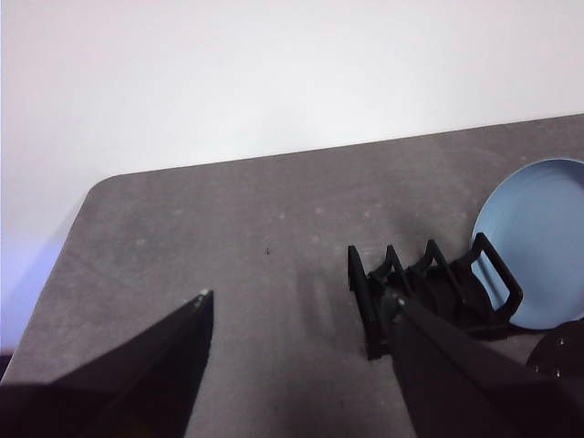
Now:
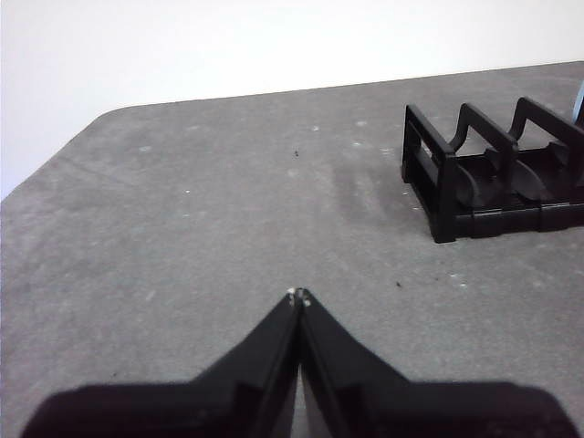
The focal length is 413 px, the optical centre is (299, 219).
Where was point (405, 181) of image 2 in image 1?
[350, 289]
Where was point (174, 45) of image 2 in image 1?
[153, 126]
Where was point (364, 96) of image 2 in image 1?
[322, 169]
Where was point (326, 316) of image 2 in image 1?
on the gripper
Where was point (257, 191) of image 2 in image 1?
[240, 300]
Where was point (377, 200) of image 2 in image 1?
[329, 311]
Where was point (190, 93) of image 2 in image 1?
[169, 162]
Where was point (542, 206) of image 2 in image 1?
hidden
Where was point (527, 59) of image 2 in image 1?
[460, 122]
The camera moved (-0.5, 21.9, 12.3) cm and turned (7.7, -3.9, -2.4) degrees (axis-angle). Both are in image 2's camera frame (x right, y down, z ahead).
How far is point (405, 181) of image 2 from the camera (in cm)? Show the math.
Same point in image 1: (350, 289)
Lens distortion: small
Without the rotation = (350, 289) rotated by (-7.7, 3.9, 2.4) degrees = (377, 352)
Shift in y = 352 - 181 = 171 px
Pixels from centre = 352 - 219 = 133 px
Depth = (focal length × move down - pixels from centre × move ahead) / shift = (413 × 21.9 - 133 × 12.3) / 171 = (9044.7 - 1635.9) / 171 = 7408.8 / 171 = 43.3 cm
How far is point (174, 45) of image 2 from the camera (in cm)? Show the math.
Same point in image 1: (153, 126)
Lens distortion: small
Without the rotation = (153, 126) rotated by (-7.7, 3.9, 2.4) degrees = (189, 179)
Shift in y = 179 - 45 = 134 px
Pixels from centre = 179 - 219 = -40 px
Depth = (focal length × move down - pixels from centre × move ahead) / shift = (413 × 21.9 - (-40) × 12.3) / 134 = (9044.7 - (-492)) / 134 = 9536.7 / 134 = 71.2 cm
